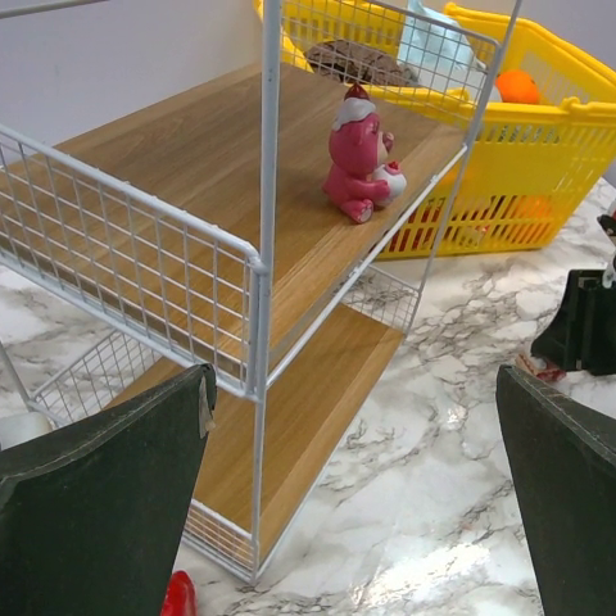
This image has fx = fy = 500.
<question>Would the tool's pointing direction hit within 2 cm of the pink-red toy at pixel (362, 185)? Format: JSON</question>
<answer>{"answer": false}</answer>
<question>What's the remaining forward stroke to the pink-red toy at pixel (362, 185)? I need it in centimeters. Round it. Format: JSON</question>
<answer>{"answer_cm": 16}</answer>
